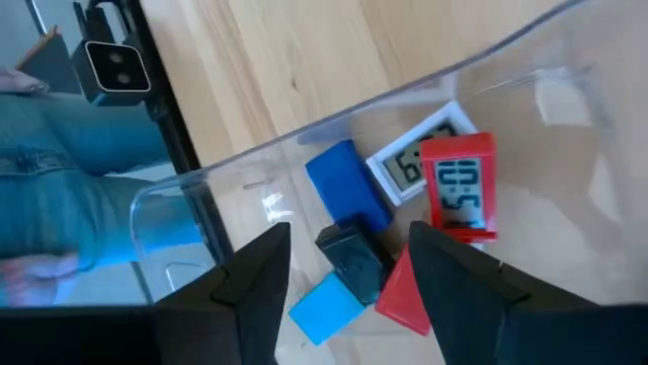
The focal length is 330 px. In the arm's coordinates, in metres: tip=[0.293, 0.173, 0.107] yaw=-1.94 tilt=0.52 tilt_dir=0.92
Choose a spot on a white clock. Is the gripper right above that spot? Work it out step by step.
White clock: pixel (410, 161)
Spot straight below the gripper: (422, 179)
Gap right in the image ≈ -0.008 m
Gap up in the image ≈ 0.010 m
Image right, in the arm's axes = (cos(yaw), sin(yaw)) = (cos(-1.94), sin(-1.94)) = (-0.361, -0.933)
Image up, in the arm's axes = (-sin(yaw), cos(yaw)) = (0.933, -0.361)
Move = gap right × image right + gap up × image up = -0.008 × (-0.361, -0.933) + 0.010 × (0.933, -0.361) = (0.012, 0.004) m
Target = tip + move = (0.293, 0.173) + (0.012, 0.004) = (0.305, 0.177) m
Distance to move = √(0.012² + 0.004²) = 0.013 m
Lined up (within 0.02 m)? 0.013 < 0.02, so yes
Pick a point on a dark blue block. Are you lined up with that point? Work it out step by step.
Dark blue block: pixel (347, 183)
Spot straight below the gripper: (422, 179)
Gap right in the image ≈ -0.047 m
Gap up in the image ≈ -0.008 m
Image right, in the arm's axes = (cos(yaw), sin(yaw)) = (cos(-1.94), sin(-1.94)) = (-0.361, -0.933)
Image up, in the arm's axes = (-sin(yaw), cos(yaw)) = (0.933, -0.361)
Move = gap right × image right + gap up × image up = -0.047 × (-0.361, -0.933) + (-0.008) × (0.933, -0.361) = (0.010, 0.047) m
Target = tip + move = (0.293, 0.173) + (0.010, 0.047) = (0.303, 0.220) m
Distance to move = √(0.010² + 0.047²) = 0.048 m
Lined up (within 0.02 m)? 0.048 ≥ 0.02, so no
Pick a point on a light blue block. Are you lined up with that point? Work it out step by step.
Light blue block: pixel (326, 306)
Spot straight below the gripper: (422, 179)
Gap right in the image ≈ -0.063 m
Gap up in the image ≈ -0.104 m
Image right, in the arm's axes = (cos(yaw), sin(yaw)) = (cos(-1.94), sin(-1.94)) = (-0.361, -0.933)
Image up, in the arm's axes = (-sin(yaw), cos(yaw)) = (0.933, -0.361)
Move = gap right × image right + gap up × image up = -0.063 × (-0.361, -0.933) + (-0.104) × (0.933, -0.361) = (-0.074, 0.096) m
Target = tip + move = (0.293, 0.173) + (-0.074, 0.096) = (0.219, 0.269) m
Distance to move = √((-0.074)² + 0.096²) = 0.121 m
Lined up (within 0.02 m)? 0.121 ≥ 0.02, so no
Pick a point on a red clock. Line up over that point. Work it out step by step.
Red clock: pixel (460, 190)
Spot straight below the gripper: (422, 179)
Gap right in the image ≈ 0.023 m
Gap up in the image ≈ -0.001 m
Image right, in the arm's axes = (cos(yaw), sin(yaw)) = (cos(-1.94), sin(-1.94)) = (-0.361, -0.933)
Image up, in the arm's axes = (-sin(yaw), cos(yaw)) = (0.933, -0.361)
Move = gap right × image right + gap up × image up = 0.023 × (-0.361, -0.933) + (-0.001) × (0.933, -0.361) = (-0.009, -0.021) m
Target = tip + move = (0.293, 0.173) + (-0.009, -0.021) = (0.284, 0.152) m
Distance to move = √((-0.009)² + (-0.021)²) = 0.023 m
Already lined up (within 0.02 m)? 0.023 ≥ 0.02, so no
